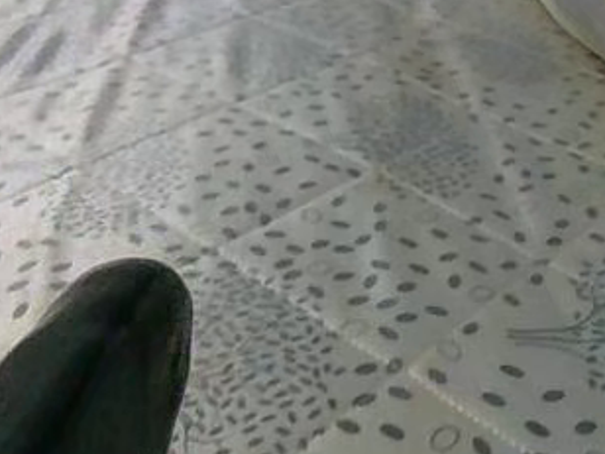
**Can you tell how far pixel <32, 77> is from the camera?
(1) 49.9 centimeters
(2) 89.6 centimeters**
(1)

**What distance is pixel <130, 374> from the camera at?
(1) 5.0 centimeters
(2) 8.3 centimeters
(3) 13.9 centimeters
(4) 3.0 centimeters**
(2)

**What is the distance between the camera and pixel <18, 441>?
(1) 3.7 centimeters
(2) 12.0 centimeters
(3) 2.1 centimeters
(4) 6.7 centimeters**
(4)

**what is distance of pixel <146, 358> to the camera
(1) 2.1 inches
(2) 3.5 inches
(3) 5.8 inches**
(2)

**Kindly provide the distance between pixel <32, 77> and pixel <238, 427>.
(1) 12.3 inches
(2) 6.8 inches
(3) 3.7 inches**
(1)

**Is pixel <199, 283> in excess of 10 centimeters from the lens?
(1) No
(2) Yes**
(2)

